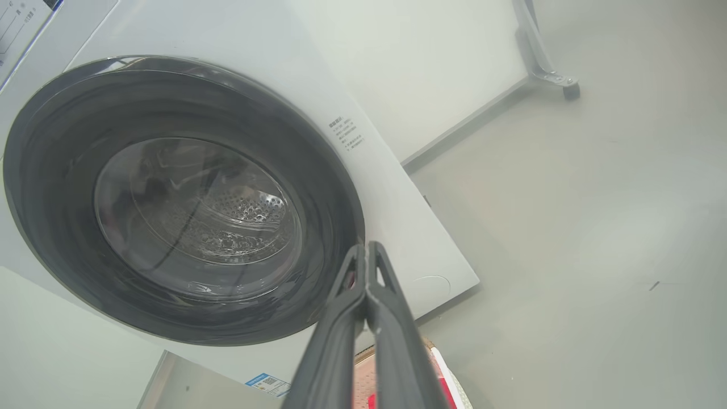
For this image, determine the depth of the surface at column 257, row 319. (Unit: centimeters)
About 50.6cm.
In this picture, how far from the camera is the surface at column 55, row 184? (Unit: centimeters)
Its depth is about 31.9cm.
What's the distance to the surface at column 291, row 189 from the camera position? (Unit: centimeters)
That's 36.4cm.
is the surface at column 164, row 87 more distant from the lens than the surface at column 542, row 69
Nope
